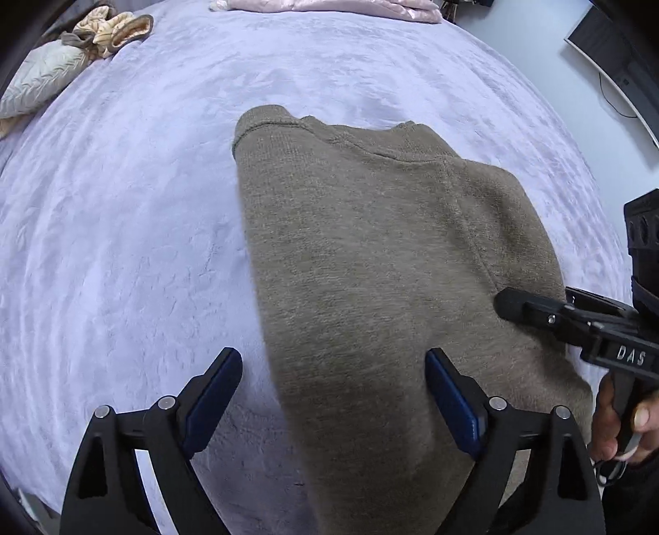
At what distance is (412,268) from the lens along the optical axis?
0.463 feet

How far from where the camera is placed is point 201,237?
16.1cm

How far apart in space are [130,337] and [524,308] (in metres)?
0.259

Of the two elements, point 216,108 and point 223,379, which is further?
point 216,108

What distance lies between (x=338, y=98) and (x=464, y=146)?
149 mm

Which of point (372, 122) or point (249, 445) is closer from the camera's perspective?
point (249, 445)

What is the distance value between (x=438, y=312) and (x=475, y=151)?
224 mm

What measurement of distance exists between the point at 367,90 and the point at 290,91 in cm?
8.8

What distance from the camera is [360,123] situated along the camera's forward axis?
20.4cm

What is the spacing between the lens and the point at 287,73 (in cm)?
22.4

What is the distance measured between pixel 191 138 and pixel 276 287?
186 mm

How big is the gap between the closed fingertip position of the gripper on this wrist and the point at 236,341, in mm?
58

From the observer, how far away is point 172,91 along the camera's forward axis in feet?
0.652

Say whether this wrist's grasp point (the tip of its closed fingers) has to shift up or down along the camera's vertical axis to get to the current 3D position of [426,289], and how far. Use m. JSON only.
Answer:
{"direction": "up", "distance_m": 0.030}

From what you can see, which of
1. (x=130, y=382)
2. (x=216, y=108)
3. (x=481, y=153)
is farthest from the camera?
(x=481, y=153)

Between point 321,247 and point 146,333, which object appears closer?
point 321,247

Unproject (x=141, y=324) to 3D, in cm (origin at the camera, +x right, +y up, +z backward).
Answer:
(-13.2, -3.0, -13.8)

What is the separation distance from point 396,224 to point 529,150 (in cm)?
32.3

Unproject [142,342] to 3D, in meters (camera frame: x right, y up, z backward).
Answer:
(-0.129, -0.042, -0.135)

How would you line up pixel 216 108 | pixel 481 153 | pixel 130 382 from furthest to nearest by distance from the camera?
pixel 481 153 > pixel 216 108 > pixel 130 382

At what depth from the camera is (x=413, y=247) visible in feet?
0.482

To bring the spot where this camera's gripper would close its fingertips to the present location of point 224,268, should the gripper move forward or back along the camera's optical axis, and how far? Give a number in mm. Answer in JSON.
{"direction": "forward", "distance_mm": 27}

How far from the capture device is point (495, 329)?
0.436ft

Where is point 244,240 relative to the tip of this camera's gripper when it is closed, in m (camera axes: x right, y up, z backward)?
(-0.060, 0.062, -0.034)

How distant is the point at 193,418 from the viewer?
6.8 cm

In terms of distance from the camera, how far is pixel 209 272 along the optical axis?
0.156 m

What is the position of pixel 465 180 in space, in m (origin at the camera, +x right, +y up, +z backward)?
(0.102, 0.077, -0.165)
